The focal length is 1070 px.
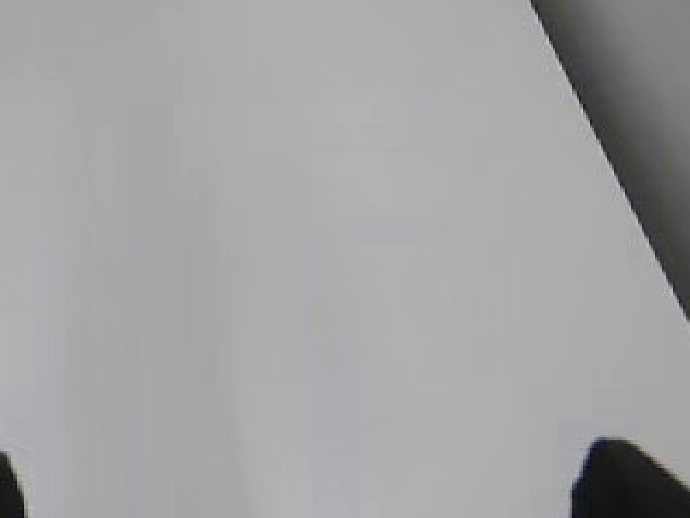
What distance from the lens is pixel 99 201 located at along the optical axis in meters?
0.462

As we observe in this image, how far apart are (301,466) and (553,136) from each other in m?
0.214

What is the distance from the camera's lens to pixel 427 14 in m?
0.560

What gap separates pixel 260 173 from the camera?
0.480m

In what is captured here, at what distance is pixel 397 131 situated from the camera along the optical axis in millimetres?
503

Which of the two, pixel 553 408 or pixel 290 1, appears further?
pixel 290 1

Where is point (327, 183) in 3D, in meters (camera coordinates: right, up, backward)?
(-0.008, 0.034, -0.479)

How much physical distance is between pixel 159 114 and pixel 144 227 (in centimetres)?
7.0

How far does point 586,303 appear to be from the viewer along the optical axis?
1.464 ft

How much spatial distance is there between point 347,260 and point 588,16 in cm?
23.1

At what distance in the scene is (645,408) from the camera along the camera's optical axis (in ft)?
1.360

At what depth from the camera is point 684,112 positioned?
19.96 inches

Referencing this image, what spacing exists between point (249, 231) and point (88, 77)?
12.3 centimetres

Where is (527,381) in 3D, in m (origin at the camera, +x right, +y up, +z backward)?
(0.072, -0.048, -0.419)

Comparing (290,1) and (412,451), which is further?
(290,1)

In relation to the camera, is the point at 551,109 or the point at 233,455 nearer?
the point at 233,455

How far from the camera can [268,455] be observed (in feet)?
1.275

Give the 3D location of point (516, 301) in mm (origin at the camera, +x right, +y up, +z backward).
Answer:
(71, -18, -444)

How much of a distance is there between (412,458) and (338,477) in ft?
0.095

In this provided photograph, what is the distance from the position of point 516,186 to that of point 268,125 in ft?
0.387

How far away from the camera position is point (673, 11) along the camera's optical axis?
0.508 m
